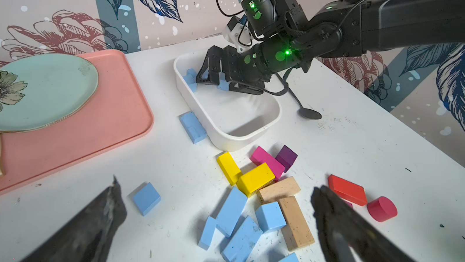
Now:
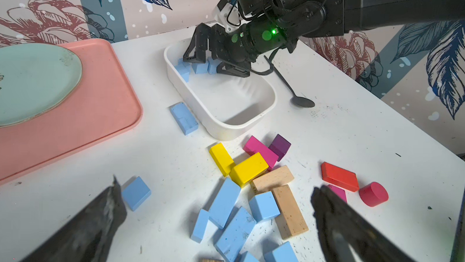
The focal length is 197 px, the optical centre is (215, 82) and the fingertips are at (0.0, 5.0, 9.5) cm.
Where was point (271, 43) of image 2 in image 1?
[285, 63]
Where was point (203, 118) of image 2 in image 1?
[208, 129]
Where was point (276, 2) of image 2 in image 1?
[289, 23]
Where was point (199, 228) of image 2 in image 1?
[206, 235]
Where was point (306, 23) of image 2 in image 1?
[322, 44]
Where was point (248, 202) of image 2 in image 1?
[254, 211]
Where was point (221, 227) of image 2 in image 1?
[228, 235]
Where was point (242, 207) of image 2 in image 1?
[248, 217]
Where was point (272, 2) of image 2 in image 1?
[285, 23]
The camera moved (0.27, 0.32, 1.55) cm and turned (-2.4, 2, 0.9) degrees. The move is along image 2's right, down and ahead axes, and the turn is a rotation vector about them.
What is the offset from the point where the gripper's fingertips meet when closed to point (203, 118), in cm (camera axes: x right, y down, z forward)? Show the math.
Same point in image 1: (208, 129)
Lens distortion: small
Corrected for the turn = (208, 129) rotated by (2.4, -2, -0.9) degrees = (202, 121)
Parallax in y = 121 - 118 = 3 px, too small to triangulate
Depth ≈ 35.9 cm
Right of the camera ≈ -2.1 cm
Down from the camera ≈ 6.2 cm
Offset = (right, down, depth) - fingertips = (-2.1, 6.2, 35.9) - (0.0, 5.0, 9.5) = (-2.1, 1.2, 26.4) cm
Is that point where the fingertips would close? no
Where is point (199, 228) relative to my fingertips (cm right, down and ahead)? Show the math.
Same point in image 1: (206, 235)
Lens distortion: small
Corrected for the turn = (206, 235) rotated by (2.4, -2, -0.9) degrees = (202, 223)
Parallax in y = 223 - 228 = -5 px, too small to triangulate
Depth ≈ 25.5 cm
Right of the camera ≈ -2.1 cm
Down from the camera ≈ 17.6 cm
Offset = (right, down, depth) - fingertips = (-2.1, 17.6, 25.5) - (0.0, 5.0, 9.5) = (-2.1, 12.6, 16.0) cm
Is that point where the fingertips would close? no
